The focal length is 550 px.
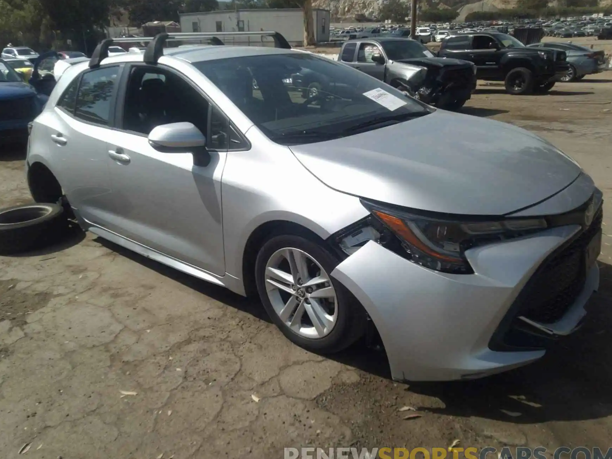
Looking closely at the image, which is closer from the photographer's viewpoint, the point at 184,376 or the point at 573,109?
the point at 184,376

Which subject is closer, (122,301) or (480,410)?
(480,410)

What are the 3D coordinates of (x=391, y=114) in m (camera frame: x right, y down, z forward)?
(0.57, -0.77, 3.70)

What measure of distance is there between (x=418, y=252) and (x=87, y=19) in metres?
46.6

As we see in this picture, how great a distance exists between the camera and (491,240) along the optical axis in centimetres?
249

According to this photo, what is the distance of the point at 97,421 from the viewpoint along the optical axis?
2732 mm

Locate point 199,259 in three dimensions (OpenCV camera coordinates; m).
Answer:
(-0.70, 0.19, 3.56)

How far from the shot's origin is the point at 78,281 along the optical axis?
169 inches

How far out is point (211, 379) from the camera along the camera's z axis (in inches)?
119

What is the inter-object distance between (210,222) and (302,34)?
5624 cm

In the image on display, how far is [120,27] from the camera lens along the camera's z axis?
217 ft

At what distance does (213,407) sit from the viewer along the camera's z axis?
280 centimetres

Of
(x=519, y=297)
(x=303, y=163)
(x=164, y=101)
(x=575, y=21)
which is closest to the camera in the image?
(x=519, y=297)

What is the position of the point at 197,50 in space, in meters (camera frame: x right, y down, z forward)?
(-0.79, -1.31, 3.96)

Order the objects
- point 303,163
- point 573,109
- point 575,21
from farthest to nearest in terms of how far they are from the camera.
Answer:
point 575,21, point 573,109, point 303,163

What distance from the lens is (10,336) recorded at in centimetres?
355

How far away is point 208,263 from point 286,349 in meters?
0.76

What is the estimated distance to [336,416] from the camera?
270cm

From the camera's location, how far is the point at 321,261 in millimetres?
2795

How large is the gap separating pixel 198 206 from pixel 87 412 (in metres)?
1.33

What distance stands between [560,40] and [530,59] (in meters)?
36.7

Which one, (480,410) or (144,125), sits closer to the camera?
(480,410)

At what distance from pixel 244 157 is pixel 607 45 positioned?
39808 millimetres
